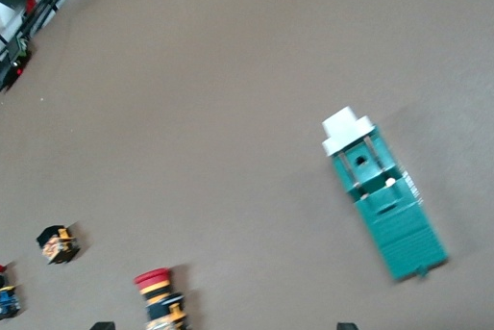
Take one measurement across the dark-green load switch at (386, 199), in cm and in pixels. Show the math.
Real size ≈ 13.8 cm
Edge pixels: (338, 111), (426, 271)
Size in the image = √((426 − 338)² + (271 − 111)²) = 183 px
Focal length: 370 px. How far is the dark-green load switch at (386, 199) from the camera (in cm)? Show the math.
Distance = focal length × real size ÷ size in the image = 370 × 13.8 ÷ 183 = 27.9 cm
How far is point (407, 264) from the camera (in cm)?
27.8
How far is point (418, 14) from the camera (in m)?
0.314
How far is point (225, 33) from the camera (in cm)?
40.5
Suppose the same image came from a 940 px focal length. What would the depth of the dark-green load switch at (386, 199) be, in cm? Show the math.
Distance = focal length × real size ÷ size in the image = 940 × 13.8 ÷ 183 = 70.9 cm
